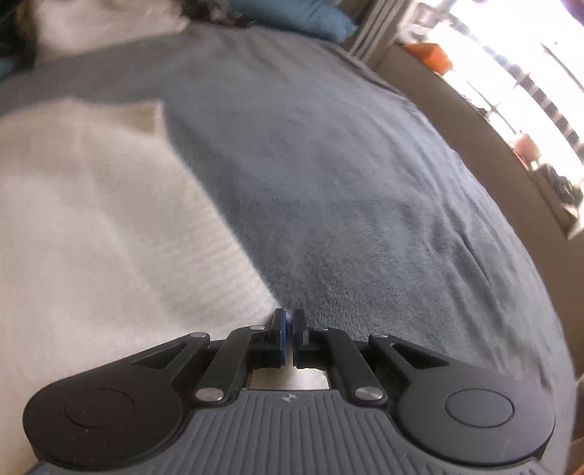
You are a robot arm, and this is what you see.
Comparing the point at x=397, y=191 and the point at x=278, y=139, the more distant object is the point at x=397, y=191.
The camera sees the point at x=315, y=207 at a depth of 22.6cm.
The depth gap between the point at x=170, y=296 and the farther point at x=284, y=142 is 12.7cm.
For the point at x=297, y=106 versus the point at x=360, y=263, the deeper object is the point at x=297, y=106.
As the crow flies, the point at x=170, y=296 to the point at x=284, y=142 is 19.3cm.
